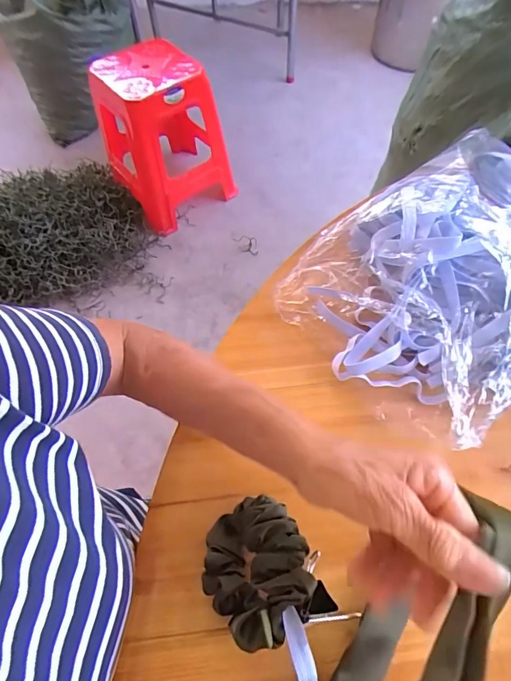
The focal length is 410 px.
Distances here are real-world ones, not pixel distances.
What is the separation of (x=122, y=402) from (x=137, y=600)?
0.846 m

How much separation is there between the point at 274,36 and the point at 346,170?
1.015 m

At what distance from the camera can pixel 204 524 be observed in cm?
33.0

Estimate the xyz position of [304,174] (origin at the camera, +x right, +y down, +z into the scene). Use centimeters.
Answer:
(21.8, -73.6, 179.9)

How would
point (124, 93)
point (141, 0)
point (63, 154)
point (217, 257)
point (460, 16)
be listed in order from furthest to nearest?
point (141, 0) → point (63, 154) → point (217, 257) → point (124, 93) → point (460, 16)

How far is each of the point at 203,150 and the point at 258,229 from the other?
55.5cm

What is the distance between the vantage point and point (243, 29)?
6.869 ft

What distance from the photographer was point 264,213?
1.486 m

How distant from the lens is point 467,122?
1.961 ft

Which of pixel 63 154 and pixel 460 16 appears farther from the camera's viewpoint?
pixel 63 154

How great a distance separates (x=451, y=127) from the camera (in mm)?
615

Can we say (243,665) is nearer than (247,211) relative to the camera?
Yes

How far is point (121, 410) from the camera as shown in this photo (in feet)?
3.629

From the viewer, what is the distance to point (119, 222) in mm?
1482

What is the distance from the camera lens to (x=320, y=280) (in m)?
0.429

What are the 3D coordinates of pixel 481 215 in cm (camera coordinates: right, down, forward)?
(20.9, -11.5, 37.6)

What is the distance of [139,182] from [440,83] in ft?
3.691

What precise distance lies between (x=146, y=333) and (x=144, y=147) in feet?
4.262

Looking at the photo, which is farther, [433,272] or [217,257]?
[217,257]

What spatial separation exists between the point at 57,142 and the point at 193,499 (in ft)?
6.821

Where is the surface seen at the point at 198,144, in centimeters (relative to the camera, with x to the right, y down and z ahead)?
(-24.4, -83.5, 172.6)

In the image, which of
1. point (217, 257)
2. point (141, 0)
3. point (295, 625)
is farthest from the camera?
point (141, 0)

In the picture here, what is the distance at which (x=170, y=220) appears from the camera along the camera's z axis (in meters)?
1.519
